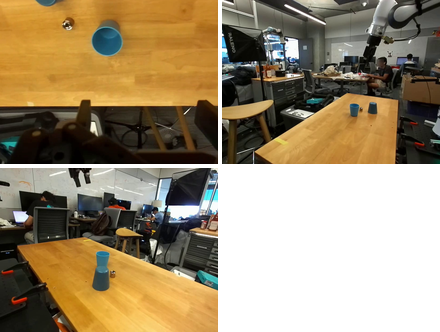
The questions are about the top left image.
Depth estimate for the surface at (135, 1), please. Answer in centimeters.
50.6 centimeters
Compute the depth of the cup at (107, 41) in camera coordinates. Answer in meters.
0.548 meters
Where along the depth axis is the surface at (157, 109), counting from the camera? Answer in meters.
1.692 meters
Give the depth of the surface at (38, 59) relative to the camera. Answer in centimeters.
62.9 centimeters
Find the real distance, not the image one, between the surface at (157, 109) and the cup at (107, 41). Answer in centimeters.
127.2 centimeters
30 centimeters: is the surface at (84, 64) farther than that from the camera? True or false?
True
